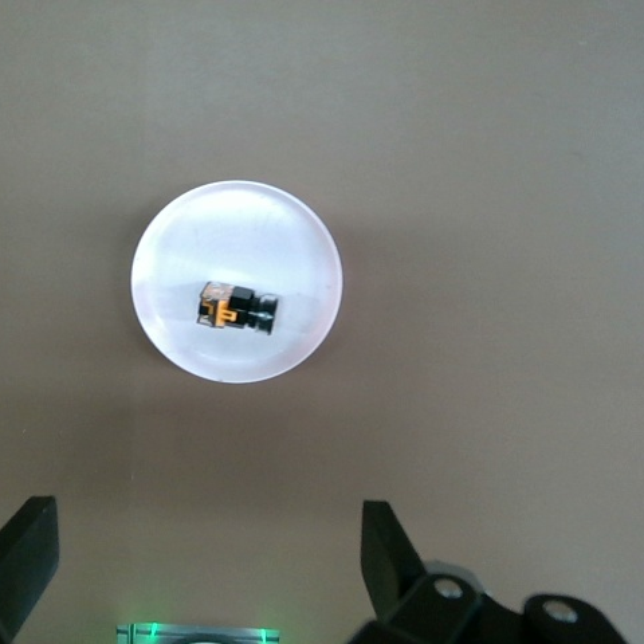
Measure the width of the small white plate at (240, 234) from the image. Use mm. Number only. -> 186
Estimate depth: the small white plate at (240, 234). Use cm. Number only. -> 46.1
